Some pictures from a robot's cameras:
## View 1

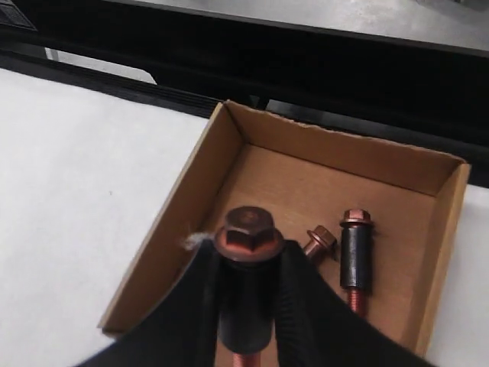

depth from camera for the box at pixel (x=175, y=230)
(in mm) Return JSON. {"estimate_mm": 234}
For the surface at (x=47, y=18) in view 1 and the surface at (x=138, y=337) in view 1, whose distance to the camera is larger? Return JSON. {"estimate": "surface at (x=47, y=18) in view 1"}
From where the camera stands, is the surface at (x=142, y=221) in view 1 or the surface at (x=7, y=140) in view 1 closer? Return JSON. {"estimate": "surface at (x=142, y=221) in view 1"}
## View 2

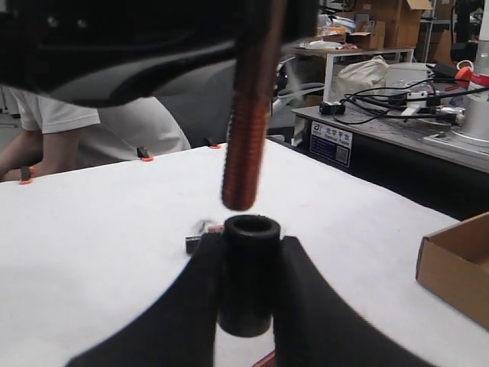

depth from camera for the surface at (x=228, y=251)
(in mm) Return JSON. {"estimate_mm": 106}
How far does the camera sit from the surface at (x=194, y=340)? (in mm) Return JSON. {"estimate_mm": 66}
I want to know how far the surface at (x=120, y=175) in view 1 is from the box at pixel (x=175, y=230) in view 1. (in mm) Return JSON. {"estimate_mm": 100}
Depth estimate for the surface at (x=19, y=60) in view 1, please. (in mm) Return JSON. {"estimate_mm": 401}
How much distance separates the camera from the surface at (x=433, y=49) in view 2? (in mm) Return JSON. {"estimate_mm": 3683}
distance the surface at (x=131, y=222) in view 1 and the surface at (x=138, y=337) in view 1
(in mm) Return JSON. {"estimate_mm": 229}
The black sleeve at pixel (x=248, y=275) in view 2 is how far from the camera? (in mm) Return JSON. {"estimate_mm": 103}
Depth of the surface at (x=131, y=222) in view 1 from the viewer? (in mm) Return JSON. {"estimate_mm": 284}
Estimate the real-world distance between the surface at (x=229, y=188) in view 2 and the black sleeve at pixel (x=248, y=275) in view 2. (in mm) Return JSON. {"estimate_mm": 26}
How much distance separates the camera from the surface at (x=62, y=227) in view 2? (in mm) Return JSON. {"estimate_mm": 472}
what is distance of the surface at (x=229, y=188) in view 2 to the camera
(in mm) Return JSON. {"estimate_mm": 114}
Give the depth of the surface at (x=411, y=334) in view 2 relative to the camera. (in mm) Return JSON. {"estimate_mm": 309}
